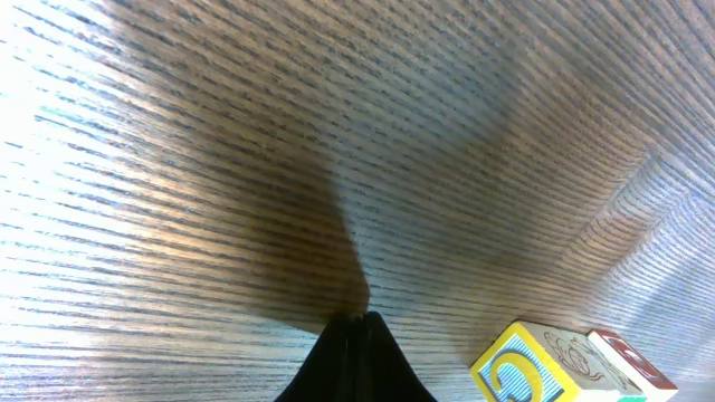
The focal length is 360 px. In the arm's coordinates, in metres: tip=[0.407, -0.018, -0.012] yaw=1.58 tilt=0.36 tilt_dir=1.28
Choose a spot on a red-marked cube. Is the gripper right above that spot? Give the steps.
Red-marked cube: pixel (632, 363)
Where the gripper would land: (350, 318)
Error right in the image: about 0.115 m
Error up in the image: about -0.053 m
Image right, in the arm's axes = (cos(yaw), sin(yaw)) = (cos(1.58), sin(1.58)) = (-0.009, 1.000)
Image up, in the arm's axes = (-sin(yaw), cos(yaw)) = (-1.000, -0.009)
Move = error right * image right + error up * image up = 0.115 * (-0.009, 1.000) + (-0.053) * (-1.000, -0.009) = (0.052, 0.115) m
New position = tip + move = (0.407, -0.018) + (0.052, 0.115) = (0.459, 0.097) m
Distance to move = sqrt(0.052^2 + 0.115^2) = 0.126 m
Lined up (within 0.02 m)? 0.126 >= 0.02, so no
